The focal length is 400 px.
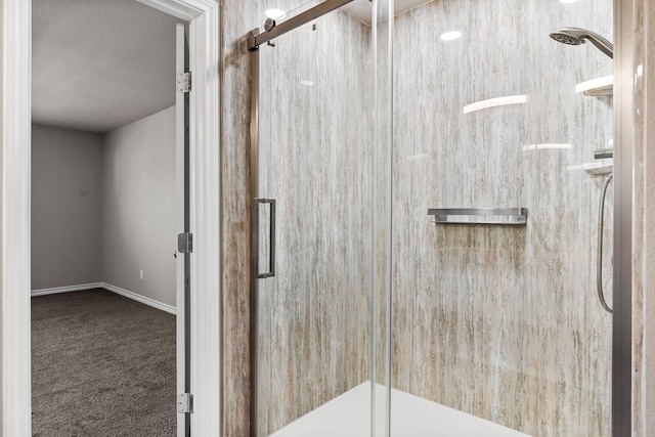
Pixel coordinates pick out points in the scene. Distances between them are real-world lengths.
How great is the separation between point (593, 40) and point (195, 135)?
5.14 ft

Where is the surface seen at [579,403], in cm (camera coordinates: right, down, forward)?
(90, 66, 142)

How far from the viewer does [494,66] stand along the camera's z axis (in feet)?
5.48

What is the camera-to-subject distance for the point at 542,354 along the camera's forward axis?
1.54 meters

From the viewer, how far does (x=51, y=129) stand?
5848mm

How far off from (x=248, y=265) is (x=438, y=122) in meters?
1.12

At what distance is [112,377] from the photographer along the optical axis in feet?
9.51

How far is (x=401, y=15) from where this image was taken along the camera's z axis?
167 cm

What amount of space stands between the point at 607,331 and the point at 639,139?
2.94 ft

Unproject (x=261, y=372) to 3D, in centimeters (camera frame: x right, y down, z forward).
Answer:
(-32, 75, 193)

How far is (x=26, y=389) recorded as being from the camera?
1.29 m

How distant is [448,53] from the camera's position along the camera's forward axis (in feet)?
5.87

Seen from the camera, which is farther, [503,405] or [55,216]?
[55,216]

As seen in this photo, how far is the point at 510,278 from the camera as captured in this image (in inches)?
63.7

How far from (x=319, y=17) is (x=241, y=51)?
0.42 meters

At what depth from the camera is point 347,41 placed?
169cm

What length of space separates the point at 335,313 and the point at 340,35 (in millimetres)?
1224

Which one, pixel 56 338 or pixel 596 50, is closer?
pixel 596 50

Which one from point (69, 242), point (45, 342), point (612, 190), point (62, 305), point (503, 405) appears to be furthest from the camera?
point (69, 242)

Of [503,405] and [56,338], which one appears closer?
[503,405]

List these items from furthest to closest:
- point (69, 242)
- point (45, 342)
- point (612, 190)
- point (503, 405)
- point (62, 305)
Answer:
point (69, 242) > point (62, 305) > point (45, 342) > point (503, 405) > point (612, 190)

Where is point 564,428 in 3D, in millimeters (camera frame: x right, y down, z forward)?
(905, 802, 1511)

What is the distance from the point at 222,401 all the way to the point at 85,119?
5098mm
